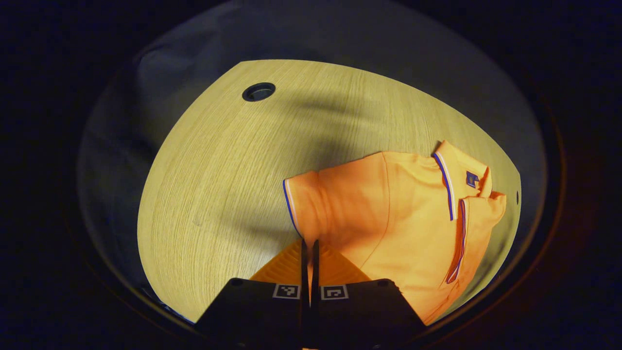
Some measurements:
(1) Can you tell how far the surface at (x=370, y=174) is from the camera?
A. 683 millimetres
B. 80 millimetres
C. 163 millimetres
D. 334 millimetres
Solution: C
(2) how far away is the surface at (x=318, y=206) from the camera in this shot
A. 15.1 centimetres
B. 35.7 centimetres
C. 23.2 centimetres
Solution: A
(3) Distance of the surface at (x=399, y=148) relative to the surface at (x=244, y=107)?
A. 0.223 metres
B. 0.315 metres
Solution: A
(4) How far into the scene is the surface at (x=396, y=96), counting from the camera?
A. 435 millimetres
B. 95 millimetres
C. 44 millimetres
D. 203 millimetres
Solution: D
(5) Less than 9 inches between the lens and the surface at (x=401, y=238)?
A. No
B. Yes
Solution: B
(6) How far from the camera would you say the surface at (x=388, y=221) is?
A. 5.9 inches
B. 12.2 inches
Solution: A
